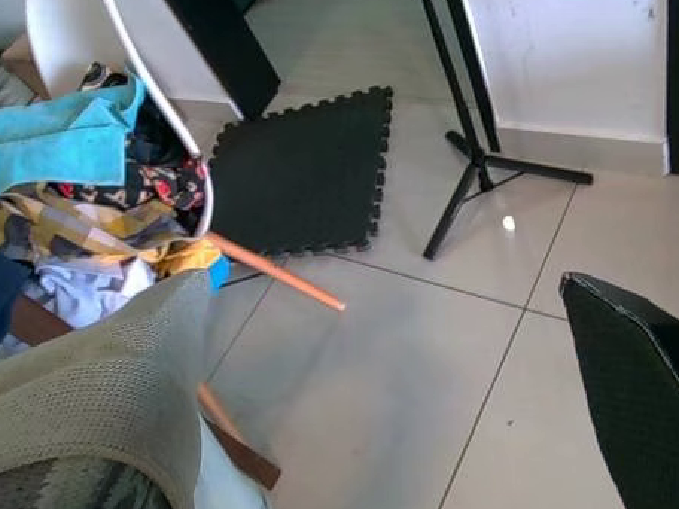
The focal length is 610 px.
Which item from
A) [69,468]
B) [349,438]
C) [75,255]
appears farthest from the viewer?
[349,438]

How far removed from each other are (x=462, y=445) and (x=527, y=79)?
24.03 inches

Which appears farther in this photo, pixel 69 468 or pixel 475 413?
pixel 475 413

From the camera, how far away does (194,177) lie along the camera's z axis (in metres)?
0.82

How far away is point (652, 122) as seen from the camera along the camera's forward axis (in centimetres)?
95.0

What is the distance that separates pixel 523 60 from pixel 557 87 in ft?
0.24

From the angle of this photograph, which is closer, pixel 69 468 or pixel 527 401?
pixel 69 468

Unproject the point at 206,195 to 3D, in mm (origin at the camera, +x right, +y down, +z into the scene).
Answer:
(-189, -85, 849)

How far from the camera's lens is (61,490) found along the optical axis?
8.3 cm

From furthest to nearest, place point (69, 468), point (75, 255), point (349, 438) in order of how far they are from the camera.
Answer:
point (349, 438) → point (75, 255) → point (69, 468)

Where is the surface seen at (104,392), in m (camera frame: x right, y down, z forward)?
(-0.037, 0.022, 0.097)

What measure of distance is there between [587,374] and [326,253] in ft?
3.79

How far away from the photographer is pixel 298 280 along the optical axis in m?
1.09

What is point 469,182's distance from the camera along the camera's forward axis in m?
1.11

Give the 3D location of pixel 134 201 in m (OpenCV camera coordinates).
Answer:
(-0.276, -0.073, 0.805)

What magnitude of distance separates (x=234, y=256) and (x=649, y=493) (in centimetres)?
90.8

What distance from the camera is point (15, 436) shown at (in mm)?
91

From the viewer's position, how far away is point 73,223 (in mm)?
749

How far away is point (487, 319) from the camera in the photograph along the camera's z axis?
103.5cm

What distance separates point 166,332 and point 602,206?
41.65 inches

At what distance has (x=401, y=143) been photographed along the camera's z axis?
132.5cm

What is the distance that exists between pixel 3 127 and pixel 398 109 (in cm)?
83.9

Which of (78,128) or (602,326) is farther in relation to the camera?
(78,128)
